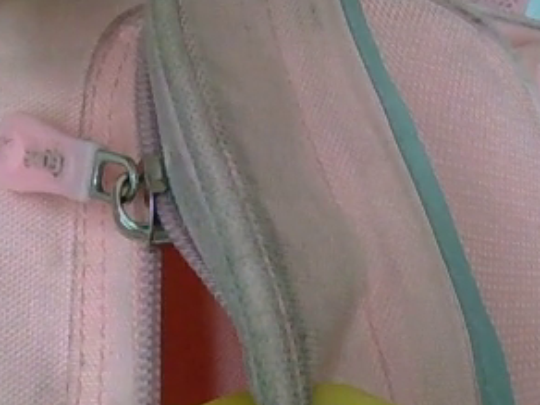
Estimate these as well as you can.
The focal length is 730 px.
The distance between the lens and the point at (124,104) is 13.3 cm.
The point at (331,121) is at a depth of 14.0 cm.
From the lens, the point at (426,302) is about 13.9 cm away.
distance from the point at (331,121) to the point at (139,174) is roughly 3.9 cm
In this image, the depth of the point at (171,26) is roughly 11.4 cm.
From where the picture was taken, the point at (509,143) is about 18.7 cm away.
